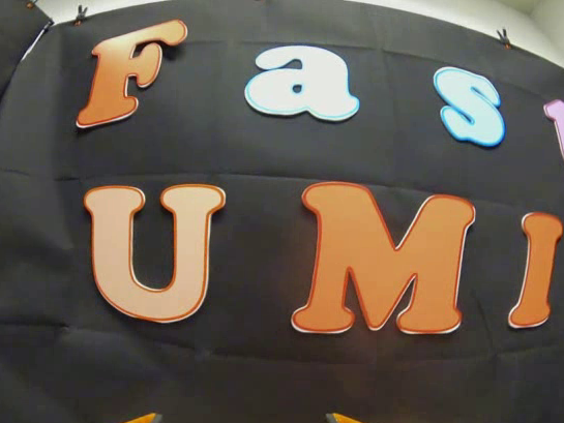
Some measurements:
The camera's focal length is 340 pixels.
Depth estimate for the point at (308, 201), please. Measure in cm.

64.0

The point at (520, 264) is how far from the camera? Measure in cm.

64.6

What depth does the camera see the point at (212, 190) at? Measure in cm.

63.5

What distance is the point at (233, 361) from the camera at? Measure in cm.

60.3

Measure the point at (520, 264) to the point at (407, 413), straight line. Measure in cm.

49.5

From this vantage point, how far off is the point at (407, 413)? Measure in cm.

62.7

